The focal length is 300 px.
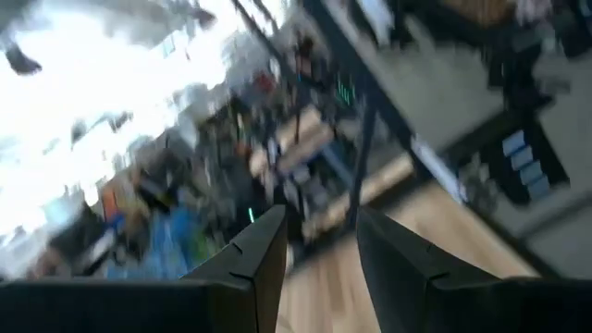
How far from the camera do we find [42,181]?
10.612 feet

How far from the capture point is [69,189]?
3.256 m

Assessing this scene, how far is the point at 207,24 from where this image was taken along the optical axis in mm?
3136

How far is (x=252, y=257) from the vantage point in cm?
6.7

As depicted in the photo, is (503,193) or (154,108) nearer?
(503,193)

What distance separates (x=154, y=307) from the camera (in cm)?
3.5

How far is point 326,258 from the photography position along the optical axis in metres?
0.752

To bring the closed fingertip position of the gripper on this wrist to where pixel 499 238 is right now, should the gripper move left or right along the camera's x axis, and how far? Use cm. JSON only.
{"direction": "right", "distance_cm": 31.6}

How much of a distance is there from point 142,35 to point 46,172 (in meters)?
1.817

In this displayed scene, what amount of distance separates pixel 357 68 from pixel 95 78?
3.472 meters

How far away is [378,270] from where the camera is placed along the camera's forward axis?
0.275 feet

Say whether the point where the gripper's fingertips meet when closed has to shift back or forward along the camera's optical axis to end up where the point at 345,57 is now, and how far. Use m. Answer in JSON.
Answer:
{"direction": "forward", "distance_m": 0.470}

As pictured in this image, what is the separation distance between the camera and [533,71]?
0.616 meters

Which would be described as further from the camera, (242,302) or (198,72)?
(198,72)

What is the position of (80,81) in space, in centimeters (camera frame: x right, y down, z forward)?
(-228.0, -91.4, 310.3)

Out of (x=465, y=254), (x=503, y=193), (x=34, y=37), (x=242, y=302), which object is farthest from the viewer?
(x=34, y=37)

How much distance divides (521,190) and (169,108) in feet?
10.752

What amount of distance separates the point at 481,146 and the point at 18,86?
4.067 m

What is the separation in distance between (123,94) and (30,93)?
889 mm

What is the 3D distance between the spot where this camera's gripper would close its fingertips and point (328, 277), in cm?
62.2

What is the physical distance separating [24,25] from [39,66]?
38.1 cm

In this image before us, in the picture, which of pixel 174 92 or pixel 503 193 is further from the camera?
pixel 174 92

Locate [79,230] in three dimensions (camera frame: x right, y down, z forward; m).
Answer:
(-2.392, 0.673, 3.243)

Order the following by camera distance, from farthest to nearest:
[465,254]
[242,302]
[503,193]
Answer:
[503,193], [465,254], [242,302]

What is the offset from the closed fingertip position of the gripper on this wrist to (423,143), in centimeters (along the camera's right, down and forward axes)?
(25.3, -7.2, 51.8)

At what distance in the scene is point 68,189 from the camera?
325.7 cm

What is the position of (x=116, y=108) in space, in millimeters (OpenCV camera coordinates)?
(-1954, -650, 3196)
